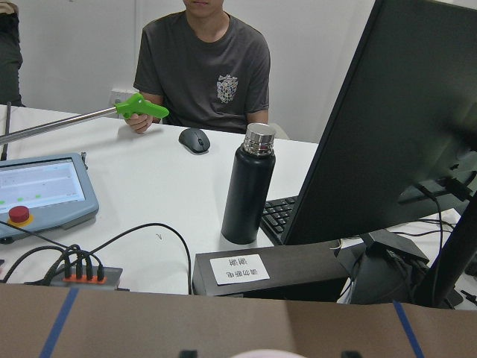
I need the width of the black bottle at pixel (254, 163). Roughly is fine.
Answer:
Approx. 3 in
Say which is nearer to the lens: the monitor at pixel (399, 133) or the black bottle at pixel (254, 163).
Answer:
The monitor
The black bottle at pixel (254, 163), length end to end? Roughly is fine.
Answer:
Approx. 9 in
